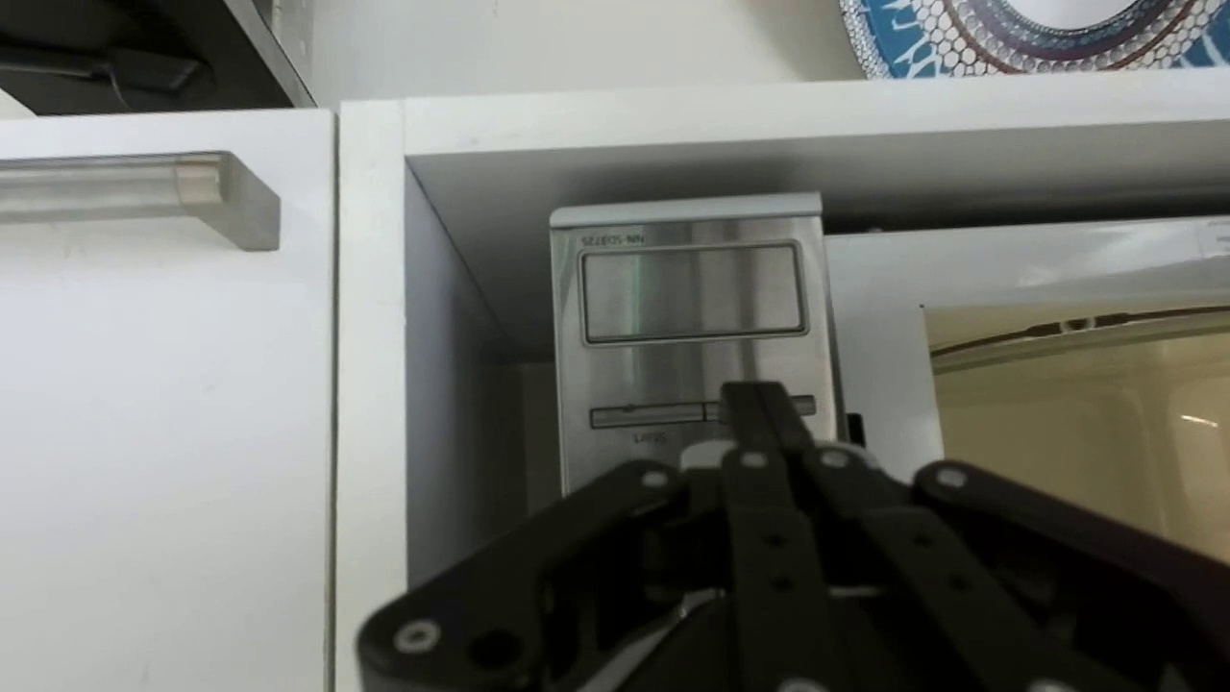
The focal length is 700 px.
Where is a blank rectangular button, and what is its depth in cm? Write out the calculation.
Position in the image: (626, 416)
Opposite edges: (591, 418), (703, 412)
Span in pixels = sqrt((703 - 591)**2 + (418 - 412)**2) = 112 px
Real span ~ 3.3 cm
Distance from the camera = focal length * real span / span in pixels = 700 * 3.3 / 112 = 20.6 cm
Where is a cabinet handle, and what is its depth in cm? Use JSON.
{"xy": [159, 185], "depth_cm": 17.2}
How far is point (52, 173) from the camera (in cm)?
17.1
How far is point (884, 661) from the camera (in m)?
0.084
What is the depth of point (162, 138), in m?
0.206
